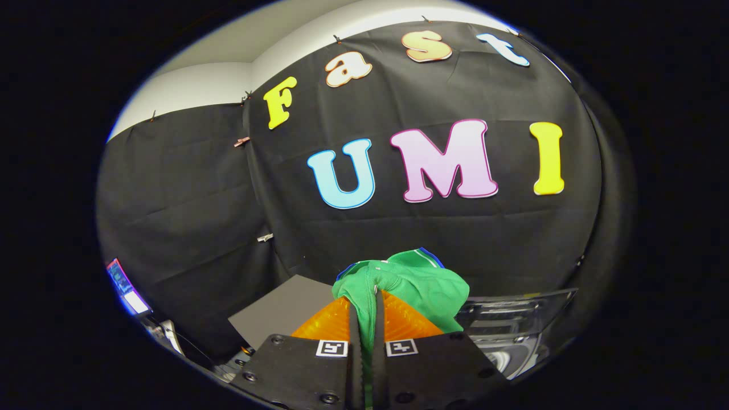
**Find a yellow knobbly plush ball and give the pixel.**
I can't find the yellow knobbly plush ball in this picture.

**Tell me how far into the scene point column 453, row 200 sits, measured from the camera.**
62.8 cm

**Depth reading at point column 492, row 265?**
63.3 cm

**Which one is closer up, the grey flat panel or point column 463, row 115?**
the grey flat panel

